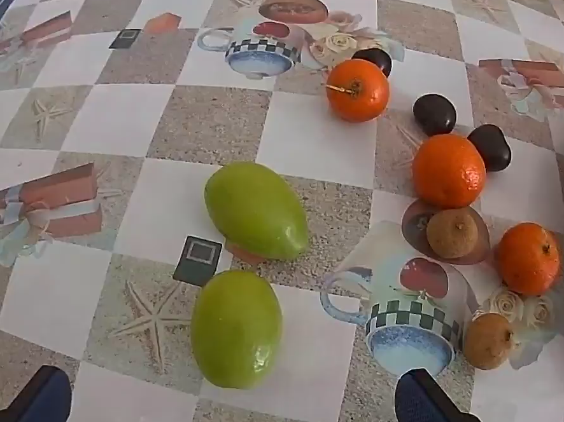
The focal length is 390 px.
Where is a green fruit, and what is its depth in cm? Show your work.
Position in the image: (235, 318)
Endpoints: (231, 387), (240, 271)
Apparent size = sqrt((240 - 231)^2 + (387 - 271)^2) = 116 px
Actual size ≈ 4.9 cm
Depth = focal length * actual size / apparent size = 390 * 4.9 / 116 = 16.5 cm
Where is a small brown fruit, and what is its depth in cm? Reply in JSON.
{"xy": [489, 339], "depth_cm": 14.7}
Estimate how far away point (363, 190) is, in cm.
20.3
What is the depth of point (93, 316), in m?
0.201
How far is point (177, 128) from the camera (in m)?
0.234
